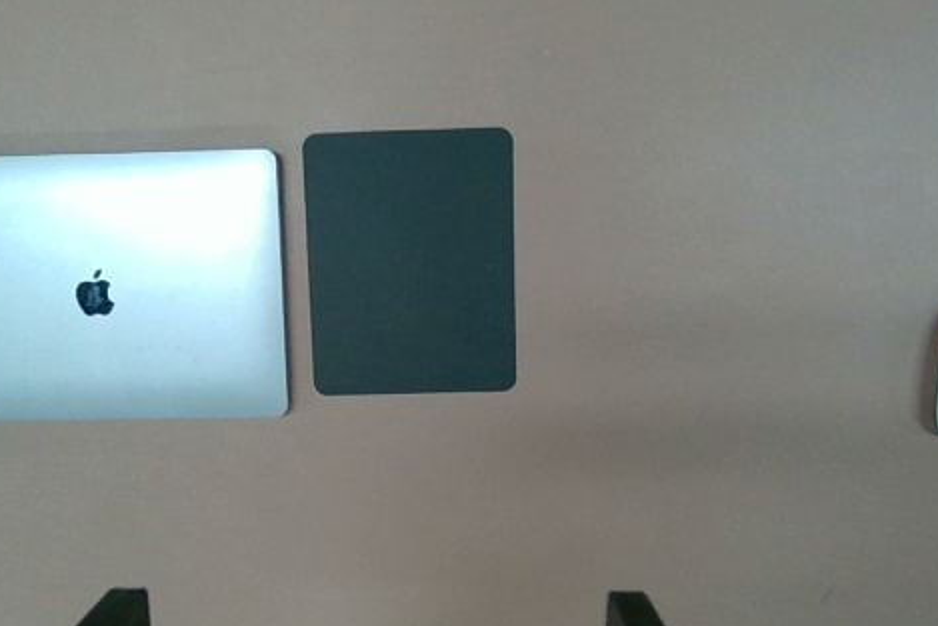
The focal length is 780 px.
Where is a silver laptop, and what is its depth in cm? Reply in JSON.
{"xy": [89, 285], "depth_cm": 61.8}
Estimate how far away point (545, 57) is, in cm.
59.6
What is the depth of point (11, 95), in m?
0.60
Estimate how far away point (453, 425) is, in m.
0.64
